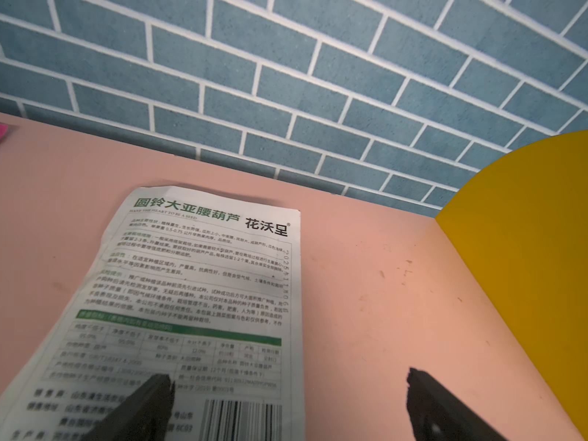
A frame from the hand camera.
Depth check: which is nearer the camera, the spot at pixel x=471, y=343 or the spot at pixel x=333, y=121?
Answer: The spot at pixel x=471, y=343.
Compute the depth of the spot at pixel x=49, y=107 in camera coordinates. Round it.
Answer: 13 inches.
In terms of distance to the camera, which is greater: the spot at pixel x=324, y=124 or the spot at pixel x=257, y=353?
Answer: The spot at pixel x=324, y=124.
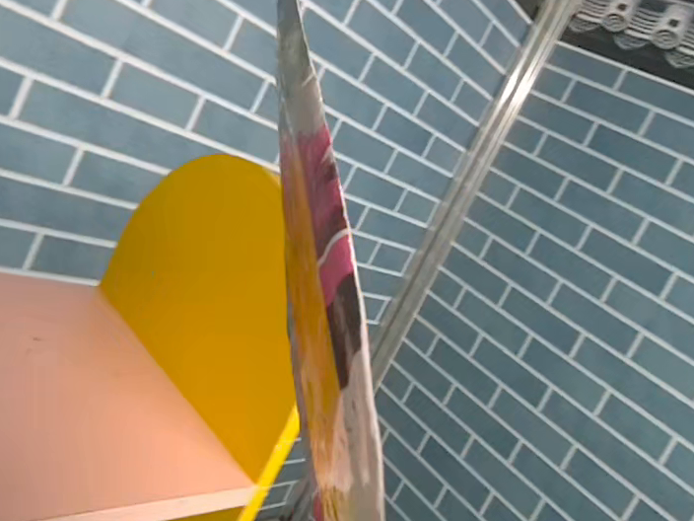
Depth check: which is nearer the camera, the spot at pixel x=76, y=368 or the spot at pixel x=506, y=453?
Answer: The spot at pixel x=76, y=368.
Compute the depth of the spot at pixel x=445, y=156 in camera coordinates. Round it.
Answer: 38 inches.
In terms of distance to the camera, which is greater: the spot at pixel x=181, y=102 or the spot at pixel x=549, y=374?
Answer: The spot at pixel x=549, y=374.
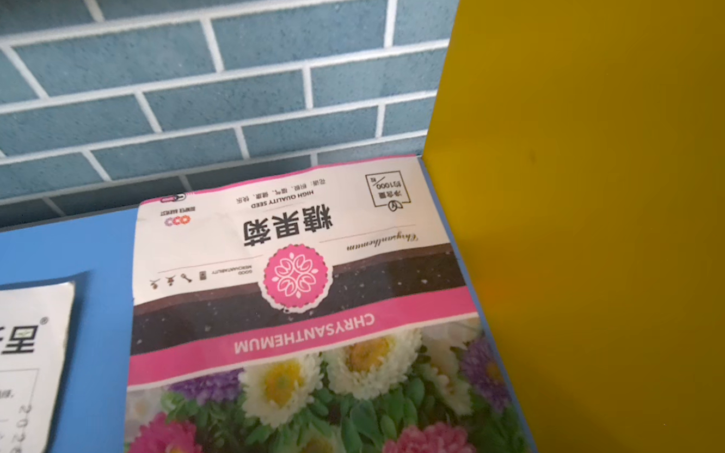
Depth check: which is nearer the camera, the spot at pixel x=332, y=136 or the spot at pixel x=282, y=256?
Answer: The spot at pixel x=282, y=256.
Compute the depth of the spot at pixel x=169, y=255 in camera coordinates. Round it.
Answer: 5 inches.
In terms of distance to the camera, which is greater: the spot at pixel x=31, y=103 or the spot at pixel x=48, y=368?
Answer: The spot at pixel x=31, y=103.
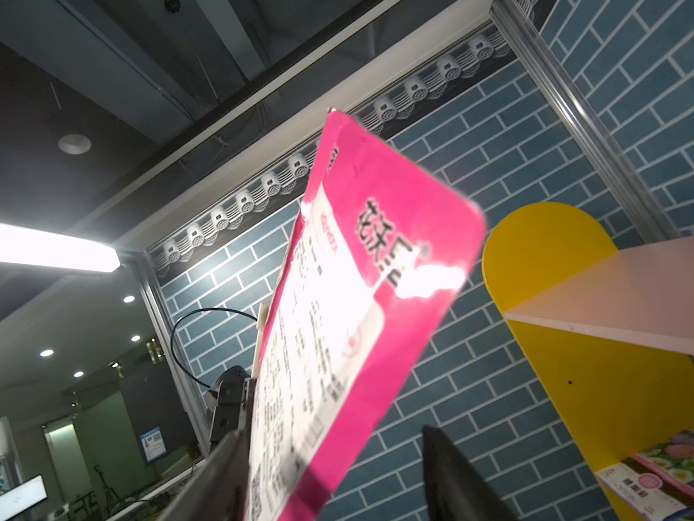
Depth check: which is nearer the camera, the spot at pixel x=257, y=306 or the spot at pixel x=672, y=368?
Answer: The spot at pixel x=672, y=368.
Compute the depth of the spot at pixel x=262, y=239 in camera coordinates. Round it.
Answer: 28 inches.
In terms of distance to the camera, which is greater: the spot at pixel x=409, y=72 or the spot at pixel x=523, y=236?
Answer: The spot at pixel x=409, y=72.
